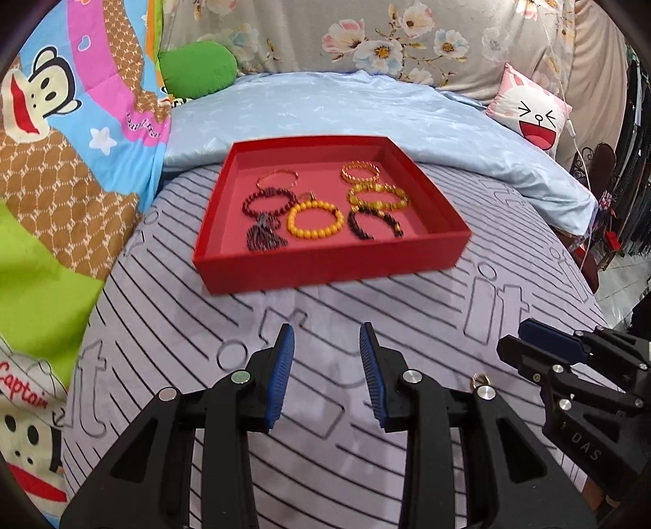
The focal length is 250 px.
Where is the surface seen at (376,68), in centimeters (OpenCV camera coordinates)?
(22.4, -87.0, 84.2)

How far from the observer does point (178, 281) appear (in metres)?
0.214

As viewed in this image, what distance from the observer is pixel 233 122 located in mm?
418

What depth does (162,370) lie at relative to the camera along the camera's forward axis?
0.511 feet

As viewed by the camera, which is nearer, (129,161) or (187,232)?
(187,232)

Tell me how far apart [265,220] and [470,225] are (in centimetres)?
25.6

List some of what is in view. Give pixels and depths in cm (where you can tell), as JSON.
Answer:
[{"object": "colourful cartoon blanket", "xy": [61, 143]}, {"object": "green cushion", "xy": [199, 69], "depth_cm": 61.7}, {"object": "pale blue quilt", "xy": [366, 106], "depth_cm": 53.1}, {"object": "pink face pillow", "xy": [533, 110]}, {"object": "red tray", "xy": [326, 265], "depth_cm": 19.7}]

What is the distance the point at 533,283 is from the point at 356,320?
230mm

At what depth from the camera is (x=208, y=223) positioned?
210mm

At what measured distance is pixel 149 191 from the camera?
316 millimetres

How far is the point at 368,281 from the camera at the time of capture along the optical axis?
0.729 ft

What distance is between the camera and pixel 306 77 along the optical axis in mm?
792

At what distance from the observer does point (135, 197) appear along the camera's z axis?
0.282m

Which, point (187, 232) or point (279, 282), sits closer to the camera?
point (279, 282)

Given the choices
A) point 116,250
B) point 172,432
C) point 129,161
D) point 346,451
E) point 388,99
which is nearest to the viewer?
point 172,432

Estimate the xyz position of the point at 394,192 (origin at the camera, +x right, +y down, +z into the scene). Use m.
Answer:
(0.093, -0.097, 0.318)

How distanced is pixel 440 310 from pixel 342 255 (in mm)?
102

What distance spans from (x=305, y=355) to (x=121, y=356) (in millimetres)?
168
